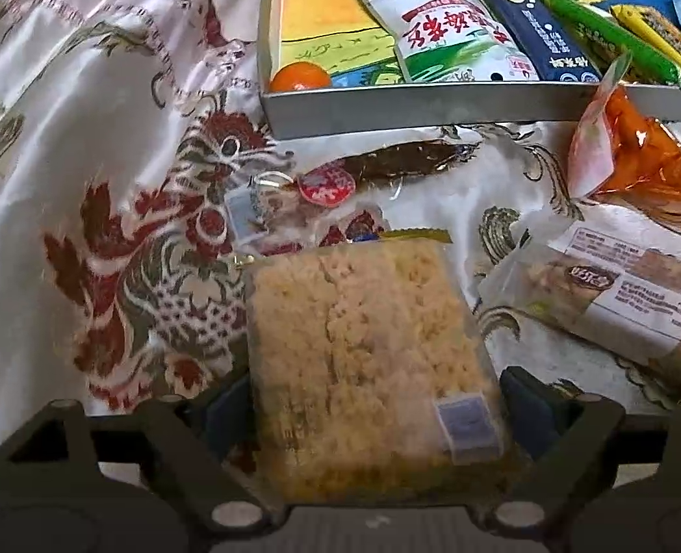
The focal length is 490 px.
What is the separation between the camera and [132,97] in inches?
9.13

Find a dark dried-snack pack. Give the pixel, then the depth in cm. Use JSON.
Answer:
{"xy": [409, 160], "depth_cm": 22.8}

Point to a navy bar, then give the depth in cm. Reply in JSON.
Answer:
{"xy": [539, 30], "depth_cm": 26.9}

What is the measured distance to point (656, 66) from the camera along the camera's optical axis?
0.721ft

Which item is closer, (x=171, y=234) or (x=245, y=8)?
(x=171, y=234)

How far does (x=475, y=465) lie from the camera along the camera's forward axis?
0.388 feet

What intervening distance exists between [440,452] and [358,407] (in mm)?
26

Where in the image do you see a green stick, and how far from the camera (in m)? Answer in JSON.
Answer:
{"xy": [609, 38], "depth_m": 0.244}

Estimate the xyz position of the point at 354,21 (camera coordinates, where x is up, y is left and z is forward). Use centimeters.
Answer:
(17.5, -0.7, 29.8)

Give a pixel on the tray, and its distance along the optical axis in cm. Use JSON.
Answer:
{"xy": [440, 111], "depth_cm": 23.6}

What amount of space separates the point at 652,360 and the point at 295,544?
147mm

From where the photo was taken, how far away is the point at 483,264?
19.7 cm

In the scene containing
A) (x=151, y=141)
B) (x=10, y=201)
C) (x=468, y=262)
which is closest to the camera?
(x=10, y=201)

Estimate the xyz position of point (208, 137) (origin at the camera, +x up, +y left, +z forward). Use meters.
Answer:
(0.070, 0.068, 0.234)

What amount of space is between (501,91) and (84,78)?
0.212 m

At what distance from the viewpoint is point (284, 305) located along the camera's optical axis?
0.153 metres

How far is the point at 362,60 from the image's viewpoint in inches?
10.98

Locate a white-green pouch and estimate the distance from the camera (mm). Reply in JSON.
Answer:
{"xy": [440, 26], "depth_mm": 262}

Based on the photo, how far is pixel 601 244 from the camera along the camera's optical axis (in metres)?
0.170

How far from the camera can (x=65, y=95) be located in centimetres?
18.7

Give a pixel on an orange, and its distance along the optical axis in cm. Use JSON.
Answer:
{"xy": [299, 76], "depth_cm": 24.1}

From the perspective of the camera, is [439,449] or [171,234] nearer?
[439,449]

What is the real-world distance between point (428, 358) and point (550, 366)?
0.209 feet
